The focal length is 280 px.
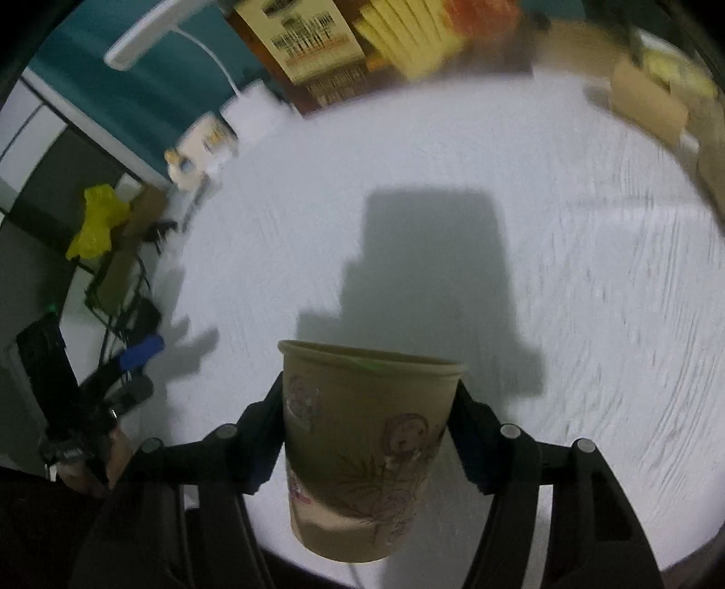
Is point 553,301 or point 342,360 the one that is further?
point 553,301

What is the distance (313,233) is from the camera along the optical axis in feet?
0.738

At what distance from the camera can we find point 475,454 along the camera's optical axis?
72 mm

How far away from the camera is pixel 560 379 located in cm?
11.4

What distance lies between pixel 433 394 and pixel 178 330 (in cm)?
30.0

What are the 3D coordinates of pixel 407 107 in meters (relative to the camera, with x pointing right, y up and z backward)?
(0.045, 0.218, -0.251)

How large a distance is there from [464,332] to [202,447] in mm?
135

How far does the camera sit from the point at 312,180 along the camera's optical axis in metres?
0.258

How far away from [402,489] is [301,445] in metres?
0.037

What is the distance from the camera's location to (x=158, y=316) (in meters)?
0.292

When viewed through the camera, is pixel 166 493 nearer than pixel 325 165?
Yes

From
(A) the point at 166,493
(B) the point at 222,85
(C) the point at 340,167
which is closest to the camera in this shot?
(A) the point at 166,493

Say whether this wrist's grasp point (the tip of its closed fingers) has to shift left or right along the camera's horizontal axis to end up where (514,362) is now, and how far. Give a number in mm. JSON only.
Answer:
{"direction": "right", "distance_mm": 76}

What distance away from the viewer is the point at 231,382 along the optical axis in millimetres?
203

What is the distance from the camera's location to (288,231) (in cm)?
23.9

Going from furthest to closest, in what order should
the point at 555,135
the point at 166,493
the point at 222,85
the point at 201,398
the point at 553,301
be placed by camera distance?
the point at 222,85, the point at 201,398, the point at 555,135, the point at 553,301, the point at 166,493

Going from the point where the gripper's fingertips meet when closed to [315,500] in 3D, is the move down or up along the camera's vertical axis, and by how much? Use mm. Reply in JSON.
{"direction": "down", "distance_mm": 32}

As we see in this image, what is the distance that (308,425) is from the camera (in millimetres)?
77

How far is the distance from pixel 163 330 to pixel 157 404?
93 mm

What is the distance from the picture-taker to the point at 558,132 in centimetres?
16.2

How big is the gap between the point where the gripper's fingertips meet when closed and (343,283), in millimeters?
83

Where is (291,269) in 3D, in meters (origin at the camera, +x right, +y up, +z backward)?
(-0.061, 0.027, -0.219)

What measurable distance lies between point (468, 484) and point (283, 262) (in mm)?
210

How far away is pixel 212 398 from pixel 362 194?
218 millimetres

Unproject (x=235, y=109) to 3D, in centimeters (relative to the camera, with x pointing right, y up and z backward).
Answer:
(-21.7, 32.1, -34.0)

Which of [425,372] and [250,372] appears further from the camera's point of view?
[250,372]

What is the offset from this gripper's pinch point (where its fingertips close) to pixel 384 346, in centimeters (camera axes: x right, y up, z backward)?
(1.0, 1.1, -3.4)
